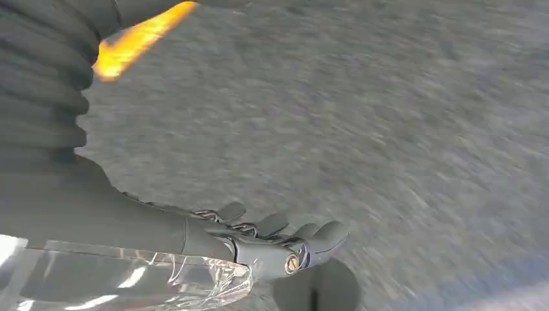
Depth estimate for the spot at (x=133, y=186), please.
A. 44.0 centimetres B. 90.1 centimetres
B. 90.1 centimetres
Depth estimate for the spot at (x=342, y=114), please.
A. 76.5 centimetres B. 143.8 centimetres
A. 76.5 centimetres
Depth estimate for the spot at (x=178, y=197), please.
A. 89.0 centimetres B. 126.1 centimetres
A. 89.0 centimetres
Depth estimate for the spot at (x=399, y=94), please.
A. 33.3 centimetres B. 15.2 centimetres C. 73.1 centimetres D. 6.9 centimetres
C. 73.1 centimetres
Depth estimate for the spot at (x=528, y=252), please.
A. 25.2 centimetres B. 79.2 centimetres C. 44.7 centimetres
B. 79.2 centimetres
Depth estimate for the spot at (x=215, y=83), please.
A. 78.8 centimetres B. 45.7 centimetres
A. 78.8 centimetres
